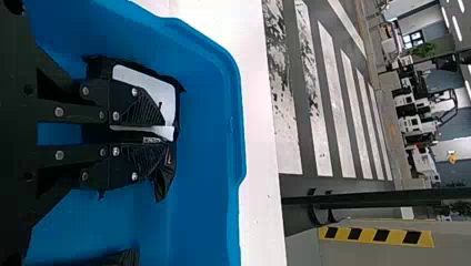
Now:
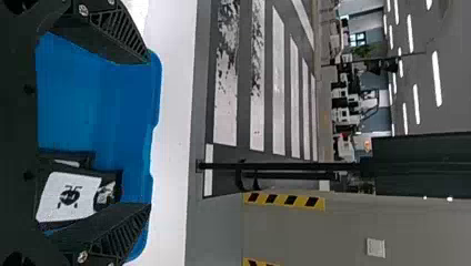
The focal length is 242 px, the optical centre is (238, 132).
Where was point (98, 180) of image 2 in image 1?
out of view
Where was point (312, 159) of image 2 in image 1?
[387, 178]
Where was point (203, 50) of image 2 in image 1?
hidden
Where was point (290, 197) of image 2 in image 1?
[380, 232]
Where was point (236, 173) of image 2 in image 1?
[308, 207]
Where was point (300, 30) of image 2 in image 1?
[349, 40]
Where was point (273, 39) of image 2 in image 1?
[323, 53]
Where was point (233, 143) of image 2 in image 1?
[299, 171]
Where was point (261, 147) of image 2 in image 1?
[329, 172]
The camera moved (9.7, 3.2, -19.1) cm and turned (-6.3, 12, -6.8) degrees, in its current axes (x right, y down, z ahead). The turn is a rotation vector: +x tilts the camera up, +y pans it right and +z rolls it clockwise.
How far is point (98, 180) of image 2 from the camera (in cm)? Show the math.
Match in image 1: out of view, so can't triangulate
Depth by eye ≈ 32.9 cm
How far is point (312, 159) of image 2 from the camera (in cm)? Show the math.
Match in image 1: (387, 178)
Lens distortion: small
Without the rotation = (387, 178) rotated by (6.3, -12, 6.8) degrees = (318, 160)
Parallax in x = 318 - 312 = 6 px, too small to triangulate
Depth by eye ≈ 557.7 cm
